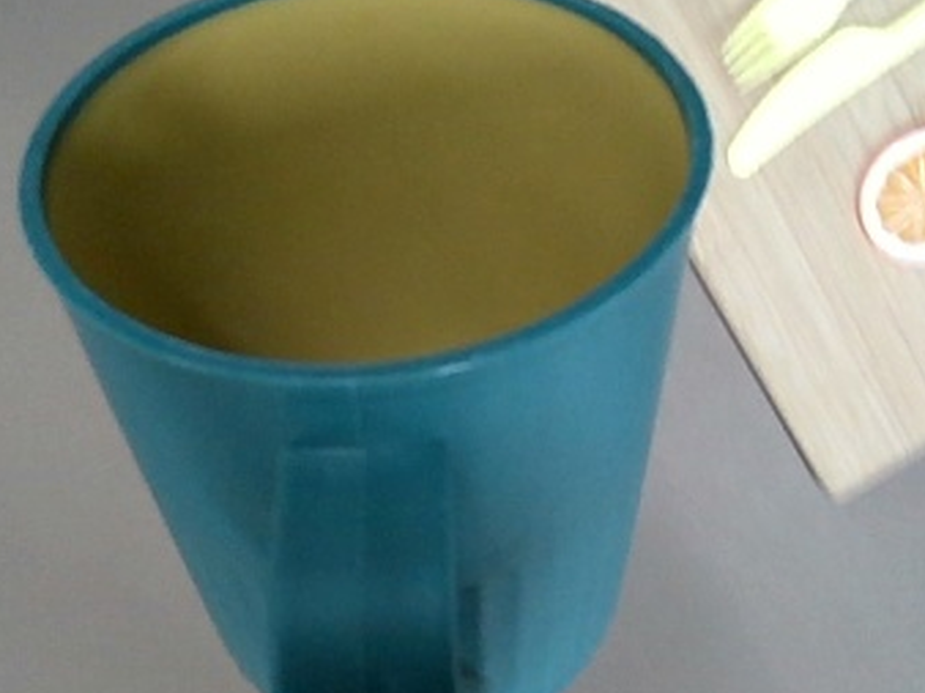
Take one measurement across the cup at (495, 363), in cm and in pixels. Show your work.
Actual size ≈ 6.8 cm
Edges: (167, 523), (680, 274)
Apparent size = sqrt((680 - 167)^2 + (523 - 274)^2) = 570 px
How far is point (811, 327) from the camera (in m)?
0.480
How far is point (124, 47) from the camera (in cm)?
13.9
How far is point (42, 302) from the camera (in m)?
0.464
